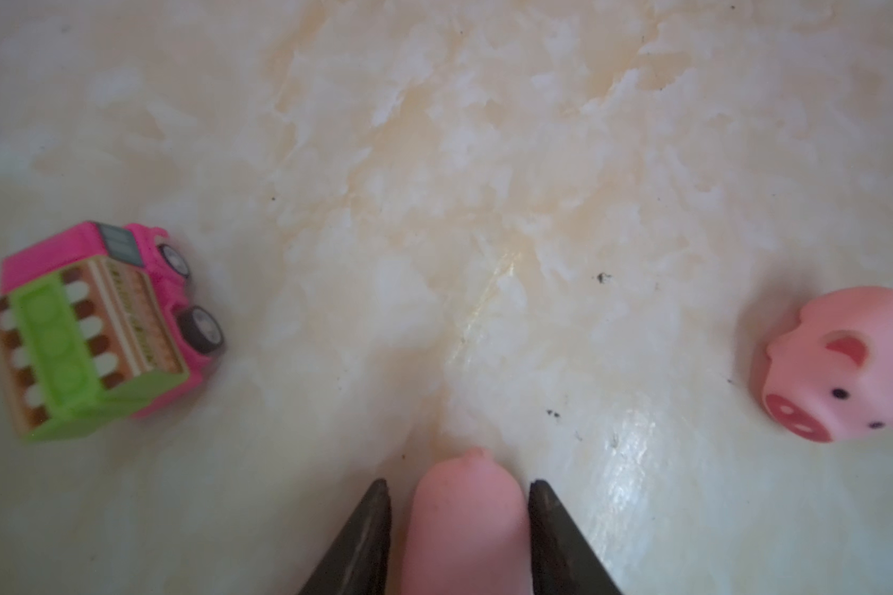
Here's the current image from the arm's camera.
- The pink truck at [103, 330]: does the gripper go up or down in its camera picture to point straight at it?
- The answer is up.
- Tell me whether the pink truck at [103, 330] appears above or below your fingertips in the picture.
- In the picture, the pink truck at [103, 330] is above the fingertips.
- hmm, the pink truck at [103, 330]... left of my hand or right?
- Confirmed: left.
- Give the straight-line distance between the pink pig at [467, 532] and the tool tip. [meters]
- I estimate 0.014 m.
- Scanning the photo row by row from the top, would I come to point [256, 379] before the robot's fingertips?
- Yes.
